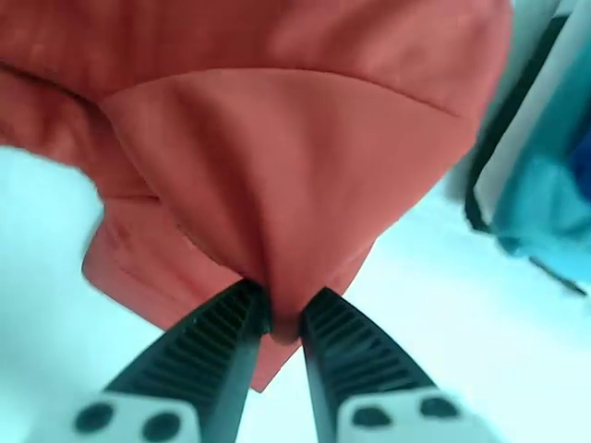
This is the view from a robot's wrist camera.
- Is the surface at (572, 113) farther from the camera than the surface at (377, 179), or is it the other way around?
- The more distant is the surface at (572, 113).
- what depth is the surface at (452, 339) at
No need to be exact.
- Somewhere near 0.22 m.
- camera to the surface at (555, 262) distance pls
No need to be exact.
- Depth: 0.16 m.
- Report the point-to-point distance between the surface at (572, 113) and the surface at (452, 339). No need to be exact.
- My estimate is 0.13 m.
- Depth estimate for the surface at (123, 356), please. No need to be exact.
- 0.21 m, roughly.
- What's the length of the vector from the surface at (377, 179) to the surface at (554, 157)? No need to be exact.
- approx 0.07 m
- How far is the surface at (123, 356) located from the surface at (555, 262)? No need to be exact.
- It comes to 0.20 m.
